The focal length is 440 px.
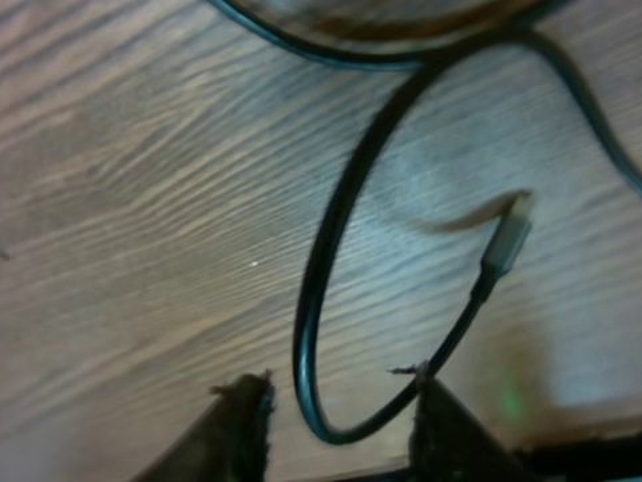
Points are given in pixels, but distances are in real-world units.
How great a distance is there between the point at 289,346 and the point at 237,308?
38 mm

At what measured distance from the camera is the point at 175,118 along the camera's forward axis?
0.15 meters

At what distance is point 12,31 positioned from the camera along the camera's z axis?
5.51 inches

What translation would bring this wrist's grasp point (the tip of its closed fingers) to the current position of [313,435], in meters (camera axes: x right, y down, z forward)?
(-0.011, 0.100, 0.207)

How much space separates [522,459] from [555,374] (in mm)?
87

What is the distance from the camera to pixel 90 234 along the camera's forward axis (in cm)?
19.4

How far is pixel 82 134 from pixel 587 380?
0.27 meters

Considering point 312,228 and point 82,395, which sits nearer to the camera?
point 312,228

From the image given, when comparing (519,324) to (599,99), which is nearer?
(599,99)

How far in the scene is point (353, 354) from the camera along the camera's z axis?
0.24m

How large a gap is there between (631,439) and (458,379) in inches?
5.26

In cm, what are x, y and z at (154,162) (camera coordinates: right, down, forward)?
(-6.2, -2.9, 16.7)

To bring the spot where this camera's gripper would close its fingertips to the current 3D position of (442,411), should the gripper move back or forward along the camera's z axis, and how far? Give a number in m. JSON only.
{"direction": "back", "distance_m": 0.021}

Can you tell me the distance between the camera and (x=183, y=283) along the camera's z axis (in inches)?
8.24

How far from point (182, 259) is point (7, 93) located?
8.7 cm

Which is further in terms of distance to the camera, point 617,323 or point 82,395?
point 82,395

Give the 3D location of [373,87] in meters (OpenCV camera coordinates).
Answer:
(0.017, -0.050, 0.140)

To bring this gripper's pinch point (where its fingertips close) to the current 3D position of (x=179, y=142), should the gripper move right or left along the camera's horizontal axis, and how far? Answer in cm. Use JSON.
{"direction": "left", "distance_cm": 5.7}

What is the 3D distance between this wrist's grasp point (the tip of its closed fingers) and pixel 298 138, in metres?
0.09

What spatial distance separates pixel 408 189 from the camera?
0.16 m

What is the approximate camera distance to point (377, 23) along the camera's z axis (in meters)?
0.13

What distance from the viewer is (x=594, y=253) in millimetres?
175

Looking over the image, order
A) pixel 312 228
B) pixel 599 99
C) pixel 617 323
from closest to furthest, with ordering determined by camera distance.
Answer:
1. pixel 599 99
2. pixel 312 228
3. pixel 617 323

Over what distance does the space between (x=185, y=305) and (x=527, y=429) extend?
22.8 cm

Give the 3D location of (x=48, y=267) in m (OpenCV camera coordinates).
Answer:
(-0.127, 0.012, 0.210)

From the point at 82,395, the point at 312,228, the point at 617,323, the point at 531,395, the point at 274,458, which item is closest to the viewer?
the point at 312,228

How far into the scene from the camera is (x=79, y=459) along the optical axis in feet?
1.17
